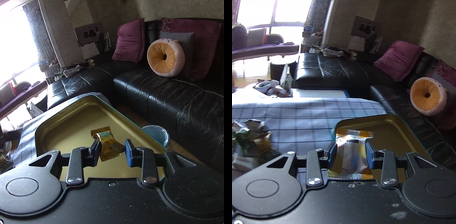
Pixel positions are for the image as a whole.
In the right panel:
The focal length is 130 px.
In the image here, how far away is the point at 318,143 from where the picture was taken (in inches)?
10.42

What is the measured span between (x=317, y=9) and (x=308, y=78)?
1.675 metres

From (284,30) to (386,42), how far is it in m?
1.977

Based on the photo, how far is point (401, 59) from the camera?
1406 mm

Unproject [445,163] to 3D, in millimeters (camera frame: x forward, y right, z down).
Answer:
(521, 574, 297)

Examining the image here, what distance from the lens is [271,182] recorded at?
5.3 cm

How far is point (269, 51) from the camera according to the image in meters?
1.757

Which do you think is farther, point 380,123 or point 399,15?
point 399,15

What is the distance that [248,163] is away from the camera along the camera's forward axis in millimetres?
170

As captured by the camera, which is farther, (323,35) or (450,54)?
(323,35)

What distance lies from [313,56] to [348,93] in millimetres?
854

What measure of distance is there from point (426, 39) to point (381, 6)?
46.66 inches

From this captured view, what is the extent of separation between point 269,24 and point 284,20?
0.323m

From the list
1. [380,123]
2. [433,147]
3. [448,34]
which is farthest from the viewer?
[448,34]

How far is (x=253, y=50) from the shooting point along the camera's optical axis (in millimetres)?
1588

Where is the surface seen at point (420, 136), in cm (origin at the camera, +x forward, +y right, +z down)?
(68.5, 46.3, 14.9)

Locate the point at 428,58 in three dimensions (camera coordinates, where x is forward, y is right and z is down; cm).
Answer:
(121.4, 100.8, -65.8)

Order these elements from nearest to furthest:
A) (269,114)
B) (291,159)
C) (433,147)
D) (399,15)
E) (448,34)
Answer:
(291,159) → (269,114) → (433,147) → (448,34) → (399,15)

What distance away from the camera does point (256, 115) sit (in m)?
0.271

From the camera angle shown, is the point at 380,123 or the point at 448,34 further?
the point at 448,34

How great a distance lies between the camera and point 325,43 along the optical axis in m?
1.728

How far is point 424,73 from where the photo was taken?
50.00 inches

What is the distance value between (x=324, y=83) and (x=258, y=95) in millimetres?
668
